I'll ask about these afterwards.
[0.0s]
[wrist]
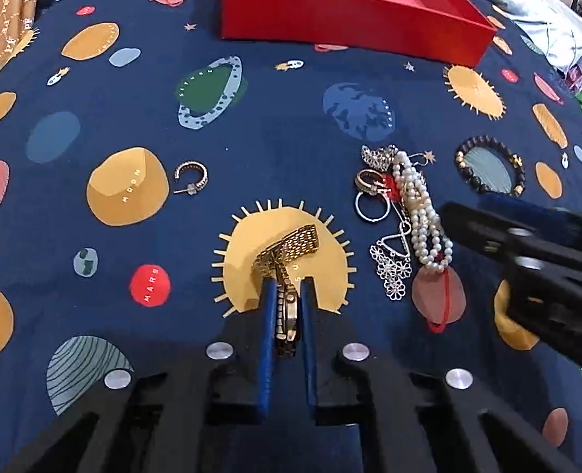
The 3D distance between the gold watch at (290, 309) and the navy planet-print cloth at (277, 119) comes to 122 mm.
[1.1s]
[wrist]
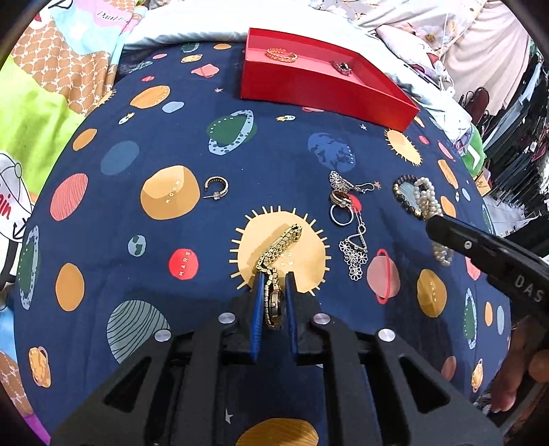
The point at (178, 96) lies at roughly 199 mm from the camera.
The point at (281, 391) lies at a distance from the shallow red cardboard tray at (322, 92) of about 278 mm.
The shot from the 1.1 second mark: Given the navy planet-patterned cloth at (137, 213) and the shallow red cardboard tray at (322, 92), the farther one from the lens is the shallow red cardboard tray.
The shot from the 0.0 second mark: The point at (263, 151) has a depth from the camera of 185 mm.
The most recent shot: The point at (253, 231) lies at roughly 142 mm from the camera.
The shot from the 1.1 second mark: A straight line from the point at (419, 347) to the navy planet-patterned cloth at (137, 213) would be 247 mm long.
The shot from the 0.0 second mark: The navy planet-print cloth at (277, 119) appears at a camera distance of 196 mm.
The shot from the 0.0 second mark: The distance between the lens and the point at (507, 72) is 282 mm.
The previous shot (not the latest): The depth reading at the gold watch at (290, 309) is 127 mm.
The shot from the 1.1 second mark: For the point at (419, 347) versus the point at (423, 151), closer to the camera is the point at (419, 347).
